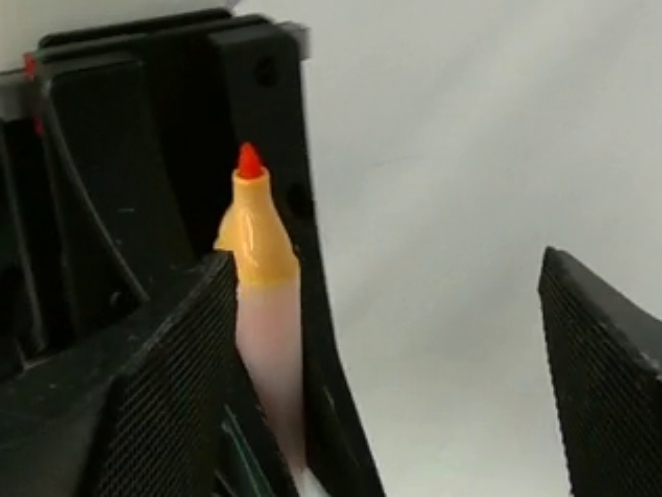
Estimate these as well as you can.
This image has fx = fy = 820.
1. The spot at (581,475) — depth? Measure in m. Number only.
0.121
2. Is the spot at (207,435) more in the foreground than the spot at (305,203)?
Yes
3. Can you tell if the spot at (389,80) is closer to the camera than the spot at (450,216)?
No
4. Guess how far the spot at (358,97) is from the lens. Measure in m. Number only.
0.567
5. distance camera the spot at (468,9)
Measure in m. Number only.
0.542
6. How far is the spot at (389,80) away from the spot at (358,97)? Measure in m. Number only.
0.026
7. Tell me the distance between the spot at (468,9) and the spot at (581,475). Measure in m. Number only.
0.468
8. What's the straight distance from the spot at (305,203) over to the spot at (207,435)? Measure in m. Number only.
0.086
